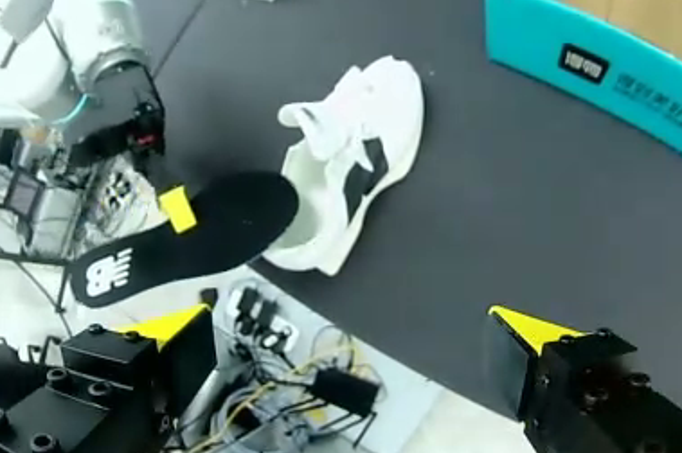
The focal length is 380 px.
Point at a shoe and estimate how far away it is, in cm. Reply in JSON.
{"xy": [358, 142], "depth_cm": 41.6}
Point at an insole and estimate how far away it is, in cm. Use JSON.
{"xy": [247, 209], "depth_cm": 38.4}
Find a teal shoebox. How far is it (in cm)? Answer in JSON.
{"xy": [619, 2], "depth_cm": 41.9}
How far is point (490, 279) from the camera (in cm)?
41.5
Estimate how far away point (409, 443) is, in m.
1.026
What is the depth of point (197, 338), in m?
0.102
